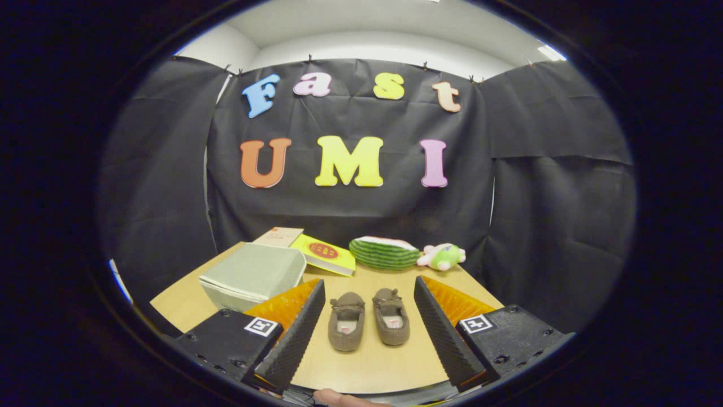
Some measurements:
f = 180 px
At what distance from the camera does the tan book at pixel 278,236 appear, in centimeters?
Roughly 77.0 cm from the viewpoint.
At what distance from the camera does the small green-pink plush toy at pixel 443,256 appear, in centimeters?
Roughly 68.0 cm from the viewpoint.
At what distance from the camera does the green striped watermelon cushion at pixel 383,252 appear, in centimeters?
Roughly 71.5 cm from the viewpoint.
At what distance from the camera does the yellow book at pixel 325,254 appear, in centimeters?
Roughly 71.8 cm from the viewpoint.
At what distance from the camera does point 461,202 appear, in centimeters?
Roughly 101.6 cm from the viewpoint.
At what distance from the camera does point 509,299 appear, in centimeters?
Roughly 75.6 cm from the viewpoint.
